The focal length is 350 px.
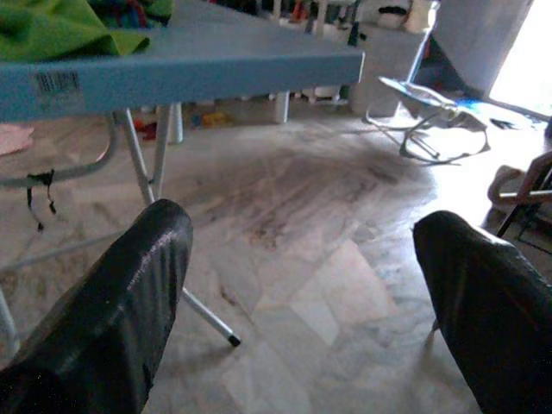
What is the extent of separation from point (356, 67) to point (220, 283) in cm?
76.8

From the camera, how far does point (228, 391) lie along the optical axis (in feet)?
2.649

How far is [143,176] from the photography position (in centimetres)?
80.5

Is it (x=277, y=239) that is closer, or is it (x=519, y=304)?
(x=519, y=304)

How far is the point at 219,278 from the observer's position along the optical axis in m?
1.060

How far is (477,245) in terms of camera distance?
77mm

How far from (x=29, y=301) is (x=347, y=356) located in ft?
2.796

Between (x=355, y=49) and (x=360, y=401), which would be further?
(x=360, y=401)

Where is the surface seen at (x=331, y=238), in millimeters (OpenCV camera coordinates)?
(204, 123, 1268)

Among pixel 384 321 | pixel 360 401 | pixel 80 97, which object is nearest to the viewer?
pixel 80 97

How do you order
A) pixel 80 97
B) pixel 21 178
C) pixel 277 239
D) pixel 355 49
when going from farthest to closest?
pixel 277 239 → pixel 21 178 → pixel 355 49 → pixel 80 97

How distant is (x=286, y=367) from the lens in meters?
0.861

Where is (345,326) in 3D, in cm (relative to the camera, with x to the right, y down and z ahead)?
(19.5, 33.9, 97.3)

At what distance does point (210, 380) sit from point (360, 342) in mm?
402

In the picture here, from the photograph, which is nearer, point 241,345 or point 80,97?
point 80,97

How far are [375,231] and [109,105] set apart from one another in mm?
1172

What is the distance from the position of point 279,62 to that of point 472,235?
339mm

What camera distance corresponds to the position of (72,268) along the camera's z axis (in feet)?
3.397

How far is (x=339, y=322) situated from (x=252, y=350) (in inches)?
10.26

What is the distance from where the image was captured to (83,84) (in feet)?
0.904

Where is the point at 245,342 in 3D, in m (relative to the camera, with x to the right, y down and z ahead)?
(-0.077, 0.356, 0.901)

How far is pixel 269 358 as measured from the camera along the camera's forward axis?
2.873 ft

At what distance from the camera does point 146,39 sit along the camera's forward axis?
327mm
